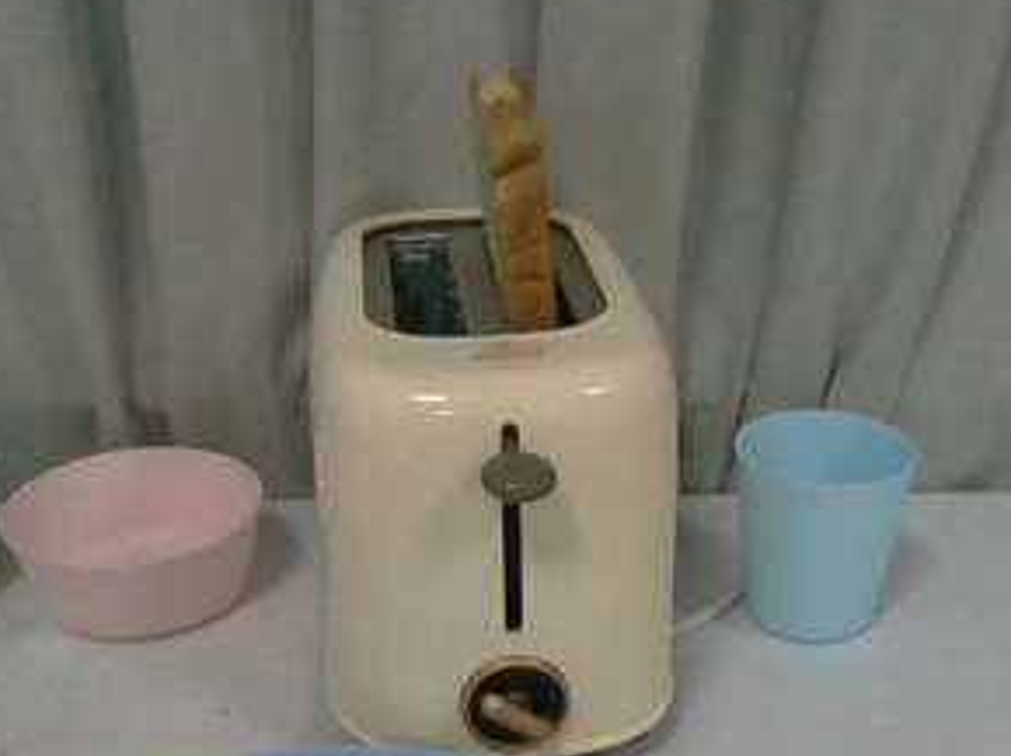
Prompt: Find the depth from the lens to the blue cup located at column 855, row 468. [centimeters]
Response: 62.9 centimeters

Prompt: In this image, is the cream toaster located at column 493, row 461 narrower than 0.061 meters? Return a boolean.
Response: false

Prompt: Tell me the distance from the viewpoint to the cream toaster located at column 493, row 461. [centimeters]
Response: 45.6 centimeters

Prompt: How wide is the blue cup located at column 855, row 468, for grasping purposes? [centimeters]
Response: 6.8 centimeters

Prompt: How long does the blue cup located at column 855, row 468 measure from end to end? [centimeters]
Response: 10.5 centimeters

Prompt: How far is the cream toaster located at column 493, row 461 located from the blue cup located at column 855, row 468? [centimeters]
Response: 24.0 centimeters

